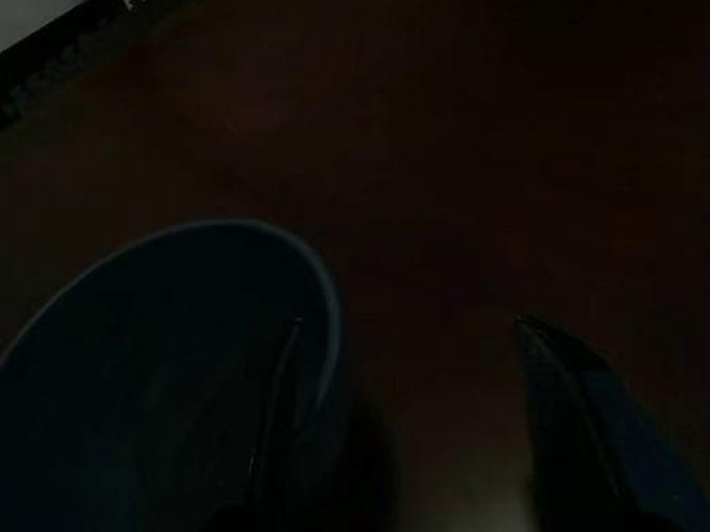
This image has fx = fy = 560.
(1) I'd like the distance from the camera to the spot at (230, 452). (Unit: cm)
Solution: I'd estimate 7.4 cm.
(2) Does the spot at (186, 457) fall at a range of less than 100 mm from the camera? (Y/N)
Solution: Y
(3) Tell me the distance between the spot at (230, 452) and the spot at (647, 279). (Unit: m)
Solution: Close to 0.151 m.
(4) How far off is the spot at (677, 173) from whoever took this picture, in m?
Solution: It's 0.202 m away.
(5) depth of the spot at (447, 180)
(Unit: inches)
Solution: Somewhere near 9.3 in.
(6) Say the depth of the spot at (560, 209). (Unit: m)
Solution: It's about 0.208 m away.
